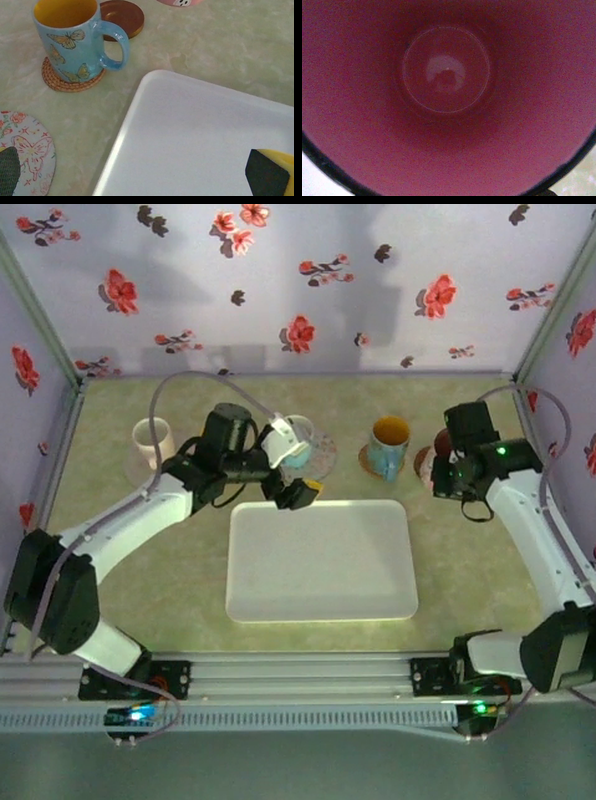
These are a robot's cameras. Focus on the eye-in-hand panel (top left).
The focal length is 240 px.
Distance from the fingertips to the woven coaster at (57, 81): 29.8 centimeters.
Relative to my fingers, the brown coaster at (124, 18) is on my left.
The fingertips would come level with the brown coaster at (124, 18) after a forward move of 38.2 centimeters.
